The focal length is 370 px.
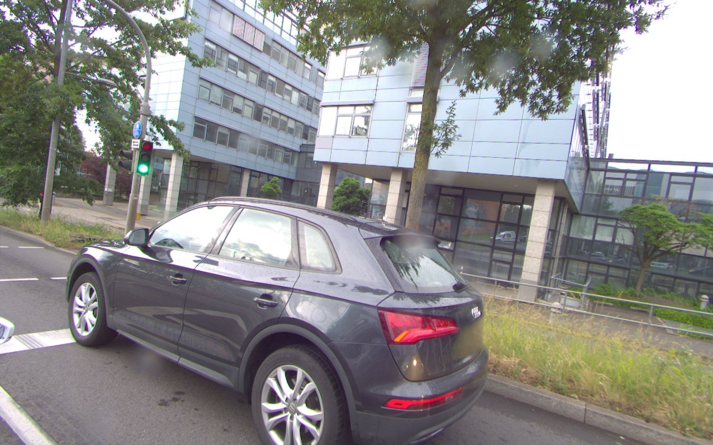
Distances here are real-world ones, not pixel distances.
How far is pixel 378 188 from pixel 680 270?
837 inches

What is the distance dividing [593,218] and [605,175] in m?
3.22

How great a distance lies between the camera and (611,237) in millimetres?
27049

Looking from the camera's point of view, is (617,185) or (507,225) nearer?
(507,225)

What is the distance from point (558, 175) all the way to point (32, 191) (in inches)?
791

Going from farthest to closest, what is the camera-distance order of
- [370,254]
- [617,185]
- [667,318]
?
1. [617,185]
2. [667,318]
3. [370,254]

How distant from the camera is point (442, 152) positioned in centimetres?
611

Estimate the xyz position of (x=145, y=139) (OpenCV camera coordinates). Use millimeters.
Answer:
(-5278, -2224, 9068)

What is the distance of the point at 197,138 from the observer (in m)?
33.3

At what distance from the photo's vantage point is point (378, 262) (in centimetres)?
229

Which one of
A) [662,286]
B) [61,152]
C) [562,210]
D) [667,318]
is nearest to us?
[61,152]

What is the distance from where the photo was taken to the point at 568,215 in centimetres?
2522

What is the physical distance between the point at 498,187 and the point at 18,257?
20576 millimetres

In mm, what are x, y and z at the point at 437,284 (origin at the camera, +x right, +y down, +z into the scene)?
(671, 425, 3109)

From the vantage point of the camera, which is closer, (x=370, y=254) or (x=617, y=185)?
(x=370, y=254)

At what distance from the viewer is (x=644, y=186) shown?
25.9m

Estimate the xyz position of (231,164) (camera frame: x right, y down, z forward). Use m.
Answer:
(-12.69, -6.63, 36.82)

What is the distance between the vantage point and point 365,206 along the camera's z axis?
32176 millimetres

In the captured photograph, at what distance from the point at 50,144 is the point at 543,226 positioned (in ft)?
66.7

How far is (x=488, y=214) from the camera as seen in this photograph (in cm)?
2316

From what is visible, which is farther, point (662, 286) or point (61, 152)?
point (662, 286)

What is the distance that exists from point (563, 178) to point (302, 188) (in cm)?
3253

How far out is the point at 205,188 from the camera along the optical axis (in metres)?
39.3
